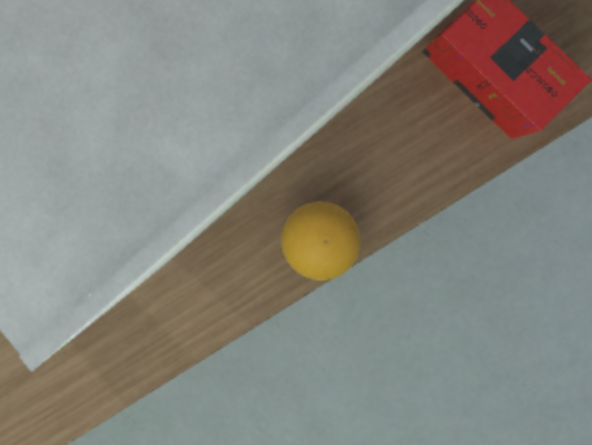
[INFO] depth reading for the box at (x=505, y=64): 0.718 m.
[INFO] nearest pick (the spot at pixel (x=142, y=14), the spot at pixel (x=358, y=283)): The spot at pixel (x=142, y=14).
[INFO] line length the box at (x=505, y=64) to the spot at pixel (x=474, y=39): 0.036 m.
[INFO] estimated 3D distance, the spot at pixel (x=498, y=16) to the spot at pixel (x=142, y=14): 0.572 m.
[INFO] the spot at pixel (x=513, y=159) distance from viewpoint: 0.795 m.
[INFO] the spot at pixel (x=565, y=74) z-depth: 0.723 m.
